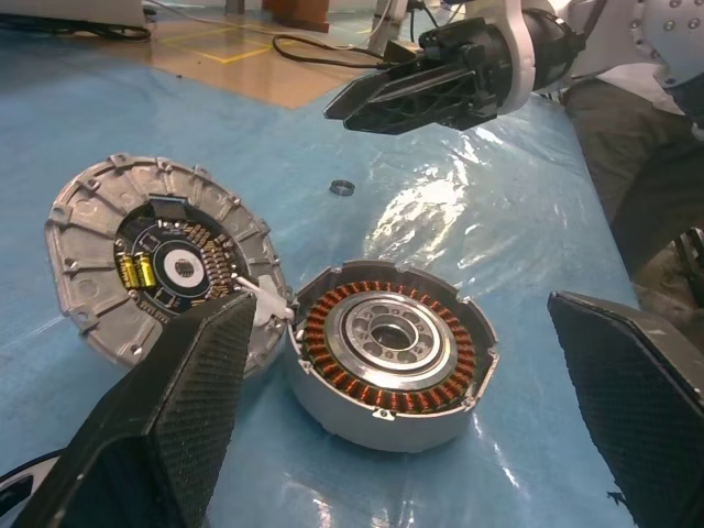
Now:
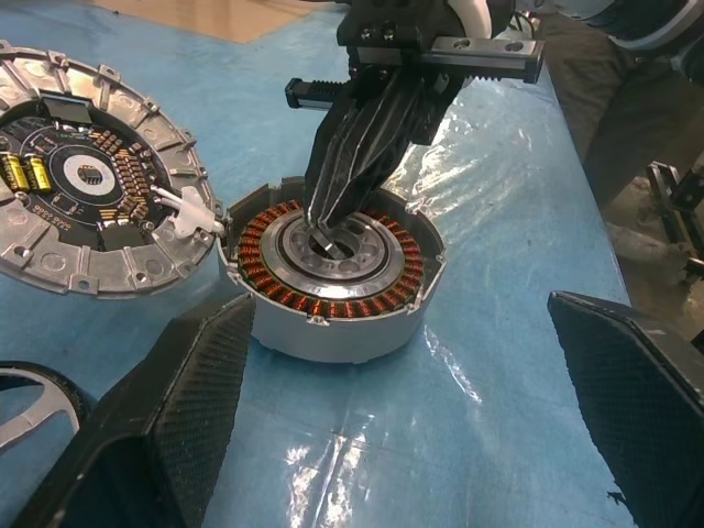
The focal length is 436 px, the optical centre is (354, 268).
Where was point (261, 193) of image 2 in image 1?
[324, 276]
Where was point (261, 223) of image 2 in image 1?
[324, 307]
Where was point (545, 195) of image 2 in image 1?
[581, 275]
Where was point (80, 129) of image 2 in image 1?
[177, 224]
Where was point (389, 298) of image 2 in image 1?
[446, 391]
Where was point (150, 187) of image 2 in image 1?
[231, 276]
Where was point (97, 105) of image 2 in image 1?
[191, 202]
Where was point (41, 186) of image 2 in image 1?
[147, 283]
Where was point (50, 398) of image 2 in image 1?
hidden
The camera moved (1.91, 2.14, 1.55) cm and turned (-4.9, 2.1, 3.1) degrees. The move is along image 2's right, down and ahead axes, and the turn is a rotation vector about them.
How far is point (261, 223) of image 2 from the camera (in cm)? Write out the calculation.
Match in image 1: (324, 307)
Lens distortion: small
Corrected for the turn = (324, 307) rotated by (4.9, -2.1, -3.1) degrees = (309, 272)
Disparity in y = 272 − 223 = 49 px
Pixels from centre = 272 − 268 = 4 px
Depth = (focal length × move down − pixels from centre × move ahead) / disparity = (436 × 2.14 − 4 × 1.55) / 49 = (933.04 − 6.2) / 49 = 926.84 / 49 = 18.9 cm
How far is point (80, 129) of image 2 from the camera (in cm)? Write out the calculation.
Match in image 1: (177, 224)
Lens distortion: small
Corrected for the turn = (177, 224) rotated by (4.9, -2.1, -3.1) degrees = (153, 195)
Disparity in x = 153 − 80 = 73 px
Pixels from centre = 153 − 354 = -201 px
Depth = (focal length × move right − pixels from centre × move ahead) / disparity = (436 × 1.91 − (-201) × 1.55) / 73 = (832.76 − (-311.55)) / 73 = 1144.31 / 73 = 15.7 cm
